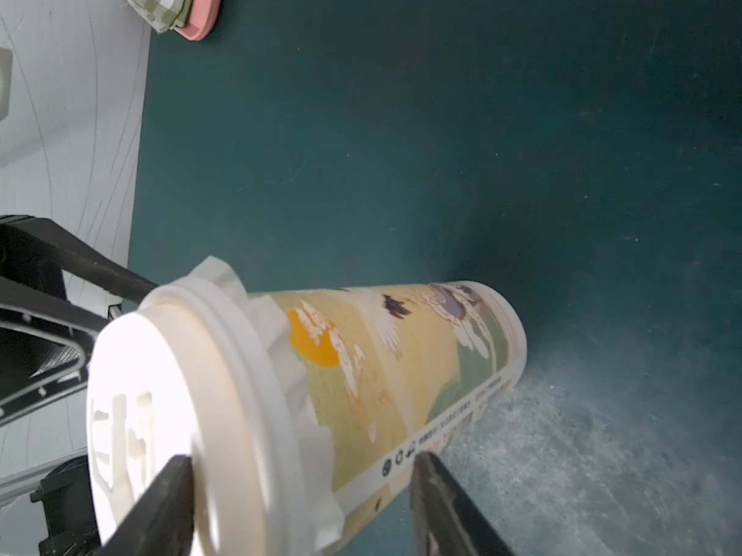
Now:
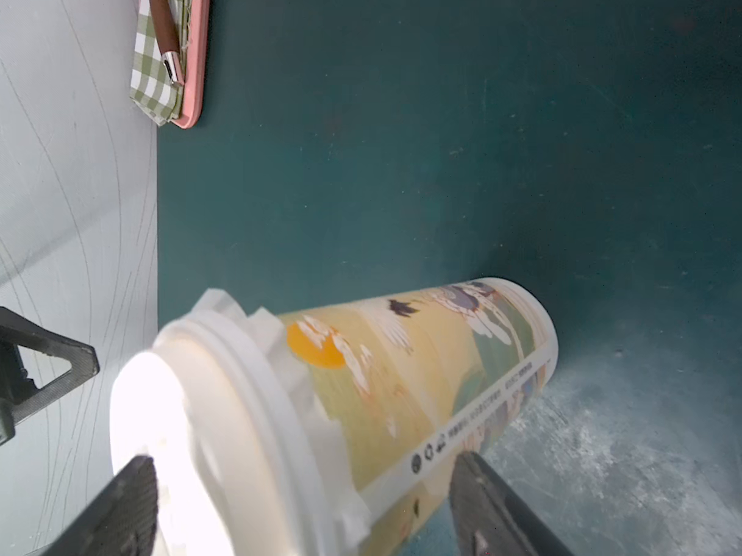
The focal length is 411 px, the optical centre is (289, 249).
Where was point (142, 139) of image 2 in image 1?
[131, 45]
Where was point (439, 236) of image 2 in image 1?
[533, 216]
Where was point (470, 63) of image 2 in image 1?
[627, 2]
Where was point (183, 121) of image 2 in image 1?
[190, 31]
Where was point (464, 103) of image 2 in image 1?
[605, 54]
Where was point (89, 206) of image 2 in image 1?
[59, 118]
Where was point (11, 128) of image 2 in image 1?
out of view
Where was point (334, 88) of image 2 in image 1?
[411, 13]
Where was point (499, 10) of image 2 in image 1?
out of view
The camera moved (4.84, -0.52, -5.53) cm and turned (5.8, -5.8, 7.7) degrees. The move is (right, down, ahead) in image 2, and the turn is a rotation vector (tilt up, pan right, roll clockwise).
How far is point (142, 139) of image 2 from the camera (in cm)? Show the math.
Match in image 1: (131, 45)
Lens distortion: small, but non-square pixels can throw off triangulation
Estimated depth ≈ 66.1 cm
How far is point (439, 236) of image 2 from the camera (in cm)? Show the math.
Match in image 1: (533, 216)
Lens distortion: small
Corrected for the turn = (533, 216) rotated by (-5.8, 5.8, -7.7) degrees = (586, 220)
Parallax in x = 586 - 439 = 147 px
Pixels from centre = 586 - 289 = 297 px
Depth = (focal length · move right - pixels from centre · move ahead) / parallax = (411 · 4.84 - 297 · (-5.53)) / 147 = (1989.24 - (-1642.41)) / 147 = 3631.65 / 147 = 24.7 cm
